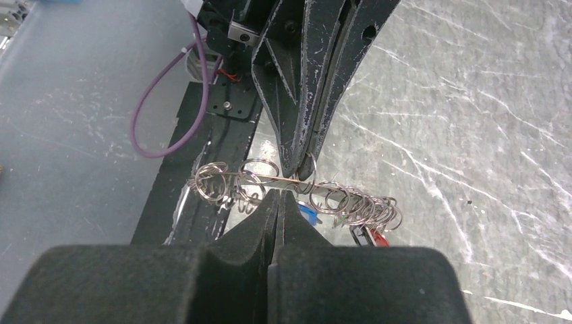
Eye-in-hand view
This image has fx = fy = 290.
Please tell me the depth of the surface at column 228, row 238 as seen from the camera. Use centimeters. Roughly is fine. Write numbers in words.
eight centimetres
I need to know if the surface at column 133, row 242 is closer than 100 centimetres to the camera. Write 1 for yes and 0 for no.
1
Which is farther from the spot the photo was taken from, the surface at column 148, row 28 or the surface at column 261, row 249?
the surface at column 148, row 28
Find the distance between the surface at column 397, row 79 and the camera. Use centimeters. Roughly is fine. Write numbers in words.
forty-four centimetres
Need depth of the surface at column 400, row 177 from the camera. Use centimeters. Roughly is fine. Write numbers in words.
forty centimetres
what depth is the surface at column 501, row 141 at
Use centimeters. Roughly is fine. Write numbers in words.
forty centimetres
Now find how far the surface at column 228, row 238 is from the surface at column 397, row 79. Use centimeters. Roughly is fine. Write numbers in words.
forty-three centimetres
